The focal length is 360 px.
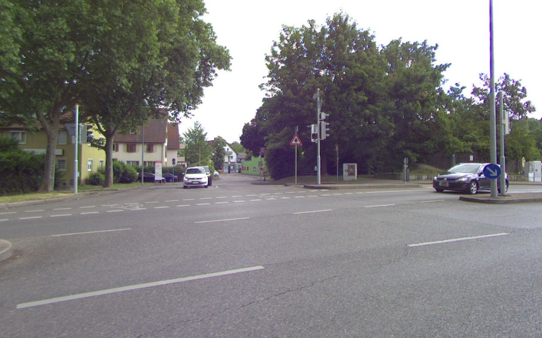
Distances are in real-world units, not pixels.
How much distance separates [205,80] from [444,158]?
71.1 feet

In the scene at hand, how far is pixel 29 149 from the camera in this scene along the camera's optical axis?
32373mm

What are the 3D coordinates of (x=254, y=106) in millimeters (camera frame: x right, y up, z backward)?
(-2943, 10563, -63069)

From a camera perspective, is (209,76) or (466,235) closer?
(466,235)

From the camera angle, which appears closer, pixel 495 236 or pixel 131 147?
pixel 495 236

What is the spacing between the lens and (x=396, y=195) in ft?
47.5

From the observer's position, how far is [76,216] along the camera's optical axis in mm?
8714

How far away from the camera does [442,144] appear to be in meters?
32.3

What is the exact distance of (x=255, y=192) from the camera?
1517 cm

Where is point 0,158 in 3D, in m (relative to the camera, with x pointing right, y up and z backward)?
(-20.46, 0.72, -26.00)

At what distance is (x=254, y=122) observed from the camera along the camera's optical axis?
57.7 m

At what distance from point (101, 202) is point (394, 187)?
13.3 meters

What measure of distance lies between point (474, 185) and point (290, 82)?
1809 cm

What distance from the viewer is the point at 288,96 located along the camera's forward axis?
31.2 m

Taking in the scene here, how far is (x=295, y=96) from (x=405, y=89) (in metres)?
9.31

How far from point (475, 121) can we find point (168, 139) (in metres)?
58.3

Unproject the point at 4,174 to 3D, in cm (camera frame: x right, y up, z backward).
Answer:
(-2139, -43, -2761)

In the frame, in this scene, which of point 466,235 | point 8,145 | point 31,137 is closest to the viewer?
point 466,235

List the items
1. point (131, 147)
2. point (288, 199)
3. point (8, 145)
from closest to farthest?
point (288, 199)
point (8, 145)
point (131, 147)

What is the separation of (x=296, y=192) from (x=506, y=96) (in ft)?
111

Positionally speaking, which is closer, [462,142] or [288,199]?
[288,199]

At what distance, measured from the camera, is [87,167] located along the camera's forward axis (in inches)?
1626

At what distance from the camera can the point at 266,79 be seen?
35.5 meters
